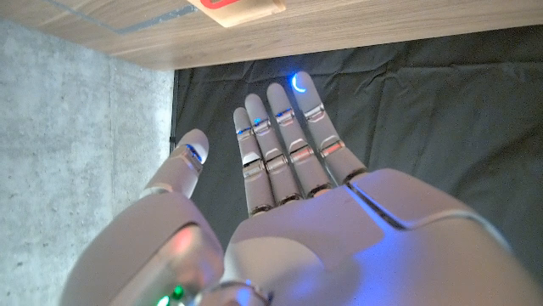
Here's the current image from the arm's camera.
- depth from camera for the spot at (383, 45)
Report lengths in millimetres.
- ~471 mm.
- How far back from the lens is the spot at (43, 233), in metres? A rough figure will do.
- ~0.57 m.
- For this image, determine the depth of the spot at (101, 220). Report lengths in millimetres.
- ~710 mm.
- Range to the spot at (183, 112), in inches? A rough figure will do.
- ~33 in.
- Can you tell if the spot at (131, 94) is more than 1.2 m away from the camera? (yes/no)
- No.
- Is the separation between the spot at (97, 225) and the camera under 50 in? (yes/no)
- Yes.
